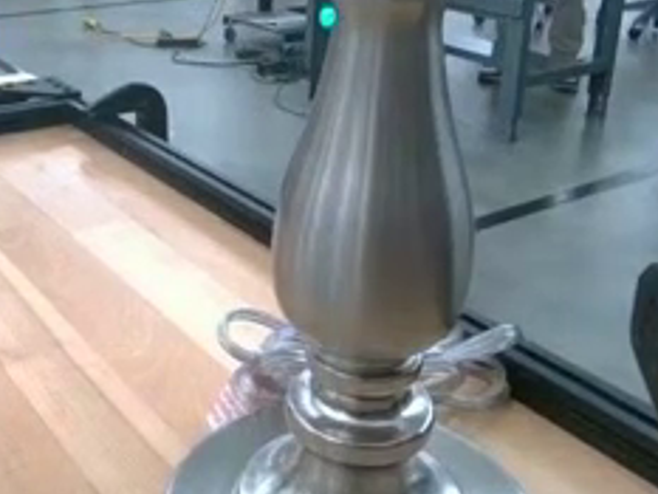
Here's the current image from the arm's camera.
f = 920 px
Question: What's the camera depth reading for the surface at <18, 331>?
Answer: Approx. 479 mm

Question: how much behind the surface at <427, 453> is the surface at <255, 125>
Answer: Approx. 2760 mm

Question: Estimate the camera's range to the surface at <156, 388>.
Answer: Approx. 442 mm

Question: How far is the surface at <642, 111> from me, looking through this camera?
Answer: Approx. 3883 mm

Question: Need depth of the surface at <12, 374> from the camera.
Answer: Approx. 443 mm

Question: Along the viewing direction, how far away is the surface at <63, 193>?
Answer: Approx. 655 mm

